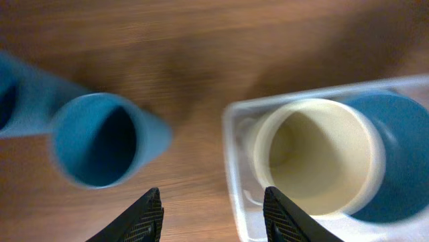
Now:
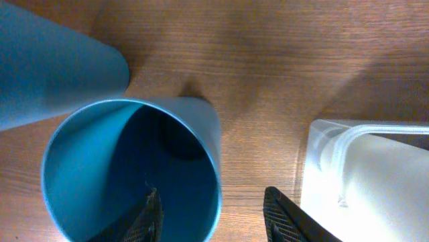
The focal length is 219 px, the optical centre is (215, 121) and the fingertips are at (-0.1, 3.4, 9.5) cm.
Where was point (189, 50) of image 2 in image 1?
[143, 85]
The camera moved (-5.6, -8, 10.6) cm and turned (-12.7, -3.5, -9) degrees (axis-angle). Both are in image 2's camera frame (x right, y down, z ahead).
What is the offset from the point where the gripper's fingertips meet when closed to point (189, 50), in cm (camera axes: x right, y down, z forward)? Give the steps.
In image 1: (143, 85)
Lens distortion: small
Corrected for the turn = (143, 85) rotated by (12.7, 3.5, 9) degrees = (164, 23)
Disparity in y = 23 - 50 = -27 px
Pixels from centre = 23 - 121 = -98 px
Depth = (focal length * move down - pixels from centre * move ahead) / disparity = (219 * (-8) - (-98) * 10.6) / (-27) = (-1752 - (-1038.8)) / (-27) = -713.2 / (-27) = 26.4 cm
Right of the camera = (x - centre x) * depth / focal length = (189 - 215) * 26.4 / 219 = -3.1 cm
Down from the camera = (y - centre y) * depth / focal length = (50 - 121) * 26.4 / 219 = -8.6 cm
From the fingertips = (right, down, depth) - fingertips = (-3.1, -8.6, 26.4) - (-0.1, 3.4, 9.5) = (-3.0, -12.0, 16.9) cm
Between the fingers? no
